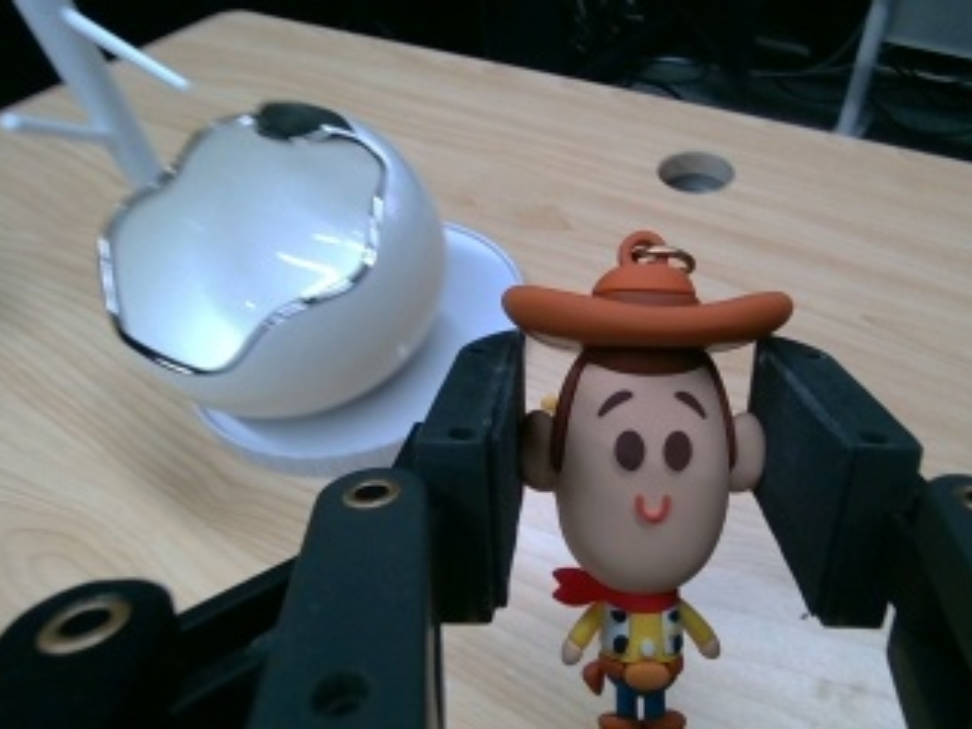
If the robot picked up the small cowboy figurine, it would carry it to the white bowl at (271, 256) by moving it to the left in the frame.
the on-screen vertical direction for getting the small cowboy figurine to the white bowl at (271, 256) is up
Pushing the small cowboy figurine to the white bowl at (271, 256) moves it, in depth from the camera, farther
